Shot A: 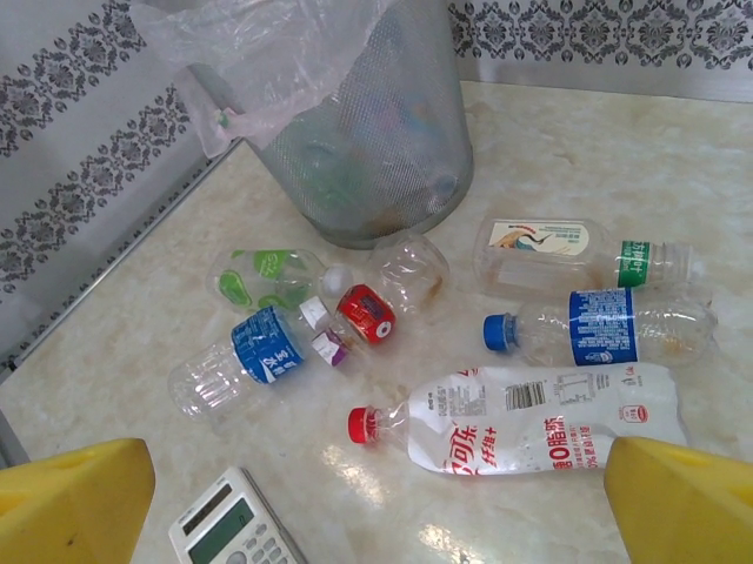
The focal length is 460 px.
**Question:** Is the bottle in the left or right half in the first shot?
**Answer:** Right.

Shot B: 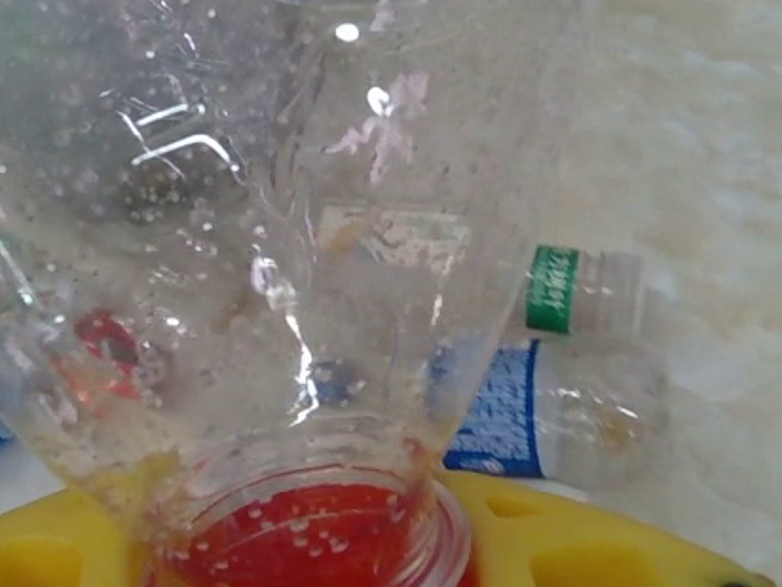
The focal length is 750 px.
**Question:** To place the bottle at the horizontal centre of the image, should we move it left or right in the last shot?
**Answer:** Left.

